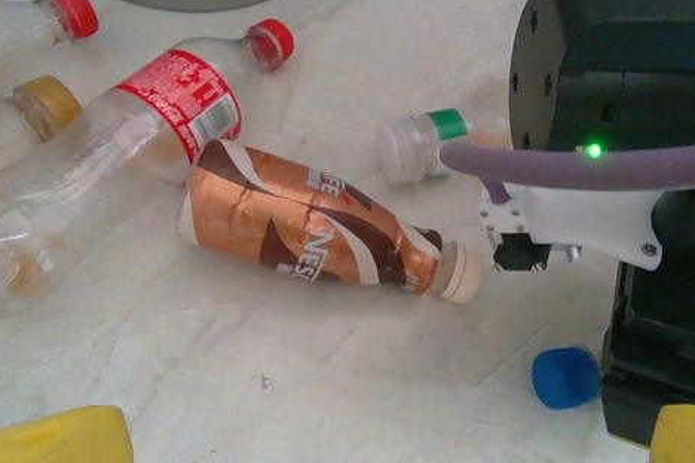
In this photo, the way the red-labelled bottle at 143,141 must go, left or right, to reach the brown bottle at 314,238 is right.
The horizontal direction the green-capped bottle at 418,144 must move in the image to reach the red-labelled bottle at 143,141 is left.
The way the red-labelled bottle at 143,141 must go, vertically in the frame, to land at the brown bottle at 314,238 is down.
